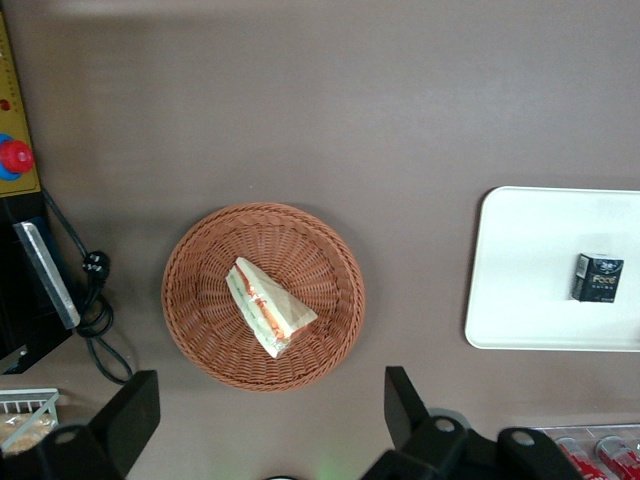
Given the sandwich seen at (269, 308) and the basket seen at (200, 300), return the one farther from the camera. The basket
Quick check: the basket seen at (200, 300) wider than 20 cm? Reply YES or NO. YES
